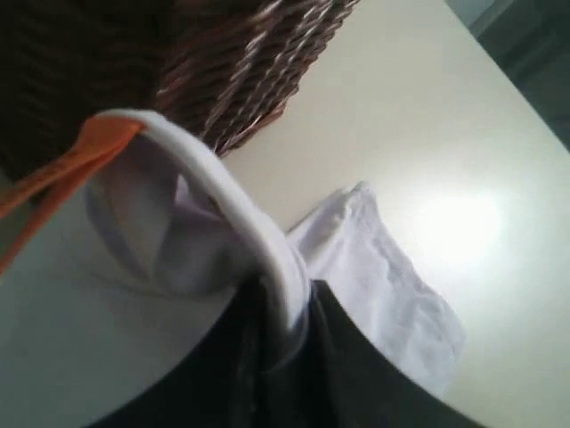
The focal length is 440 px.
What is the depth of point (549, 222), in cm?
63.1
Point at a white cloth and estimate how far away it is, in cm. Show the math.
Position in the image: (345, 244)
Opposite edges: (321, 205), (445, 387)
Size in pixels = √((445 - 321)² + (387 - 205)²) = 220 px
True size ≈ 20.0 cm
Depth = focal length · true size / size in pixels = 440 · 20.0 / 220 = 40.0 cm
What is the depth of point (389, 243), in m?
0.458
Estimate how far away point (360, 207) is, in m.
0.464
